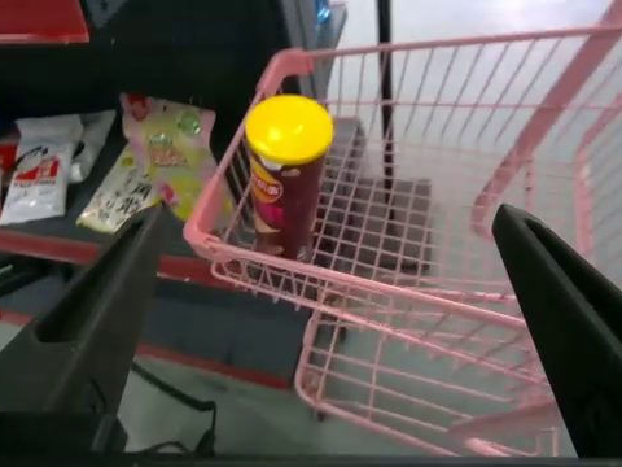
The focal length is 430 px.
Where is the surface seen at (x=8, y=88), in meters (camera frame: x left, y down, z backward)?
(0.632, -0.302, -0.864)

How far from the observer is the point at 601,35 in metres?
0.483

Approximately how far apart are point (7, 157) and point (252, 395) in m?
0.713

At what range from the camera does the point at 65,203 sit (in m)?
0.752

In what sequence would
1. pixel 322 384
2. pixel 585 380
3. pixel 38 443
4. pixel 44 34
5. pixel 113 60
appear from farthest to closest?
1. pixel 322 384
2. pixel 113 60
3. pixel 44 34
4. pixel 585 380
5. pixel 38 443

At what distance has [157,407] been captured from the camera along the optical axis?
0.995 m

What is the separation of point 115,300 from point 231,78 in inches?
27.01

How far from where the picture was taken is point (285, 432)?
36.89 inches

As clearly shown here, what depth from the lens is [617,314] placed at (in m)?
0.086

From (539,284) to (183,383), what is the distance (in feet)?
3.440

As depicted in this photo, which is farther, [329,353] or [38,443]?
[329,353]

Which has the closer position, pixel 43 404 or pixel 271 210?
pixel 43 404

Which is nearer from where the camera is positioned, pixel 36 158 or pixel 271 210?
pixel 271 210

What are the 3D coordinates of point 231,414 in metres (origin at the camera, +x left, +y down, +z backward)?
(0.184, 0.416, -0.969)

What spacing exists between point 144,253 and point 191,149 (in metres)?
0.481

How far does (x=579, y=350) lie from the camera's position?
0.280 feet

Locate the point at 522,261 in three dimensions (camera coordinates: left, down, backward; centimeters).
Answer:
(-5.3, 0.7, -10.8)

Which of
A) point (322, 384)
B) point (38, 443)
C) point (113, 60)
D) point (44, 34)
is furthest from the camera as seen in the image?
point (322, 384)

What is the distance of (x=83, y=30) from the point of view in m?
0.305

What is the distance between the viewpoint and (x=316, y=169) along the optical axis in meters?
0.343

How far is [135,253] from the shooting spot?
9.8 cm

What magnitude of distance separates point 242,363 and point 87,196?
482 millimetres
